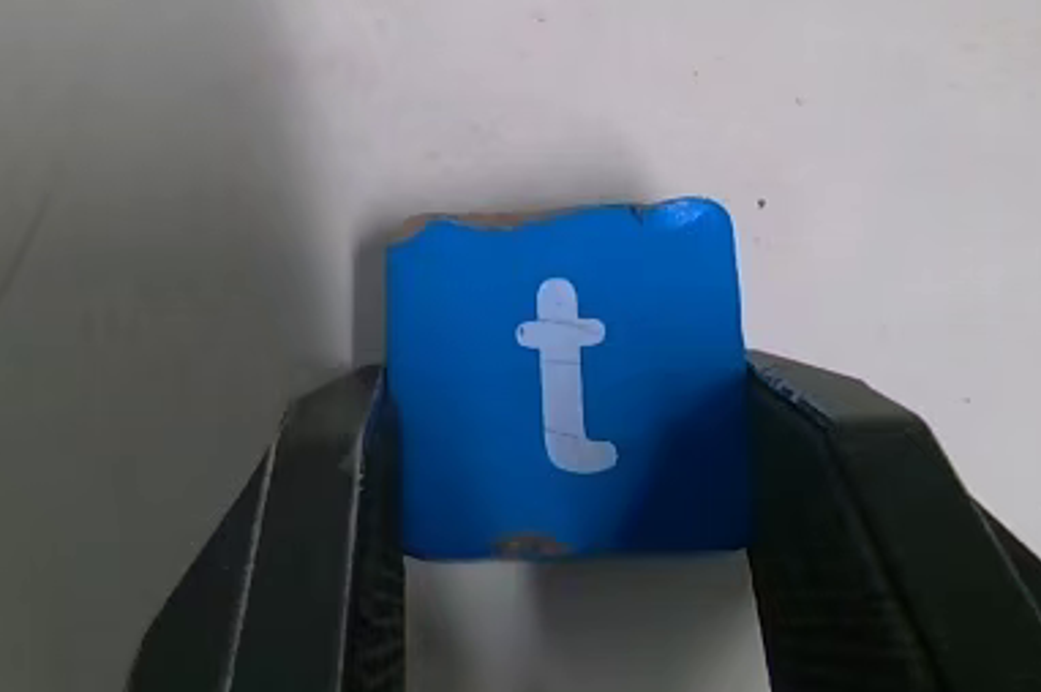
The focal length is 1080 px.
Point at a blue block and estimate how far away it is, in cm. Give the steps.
Pixel: (568, 352)
Edges: (557, 215), (577, 555)
Apparent span = √((577 − 557)² + (555 − 215)²) = 341 px
Physical span ≈ 3.3 cm
Depth = focal length × physical span ÷ apparent span = 1080 × 3.3 ÷ 341 = 10.5 cm
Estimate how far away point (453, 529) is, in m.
0.10
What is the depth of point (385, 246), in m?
0.11
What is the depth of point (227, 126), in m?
0.12
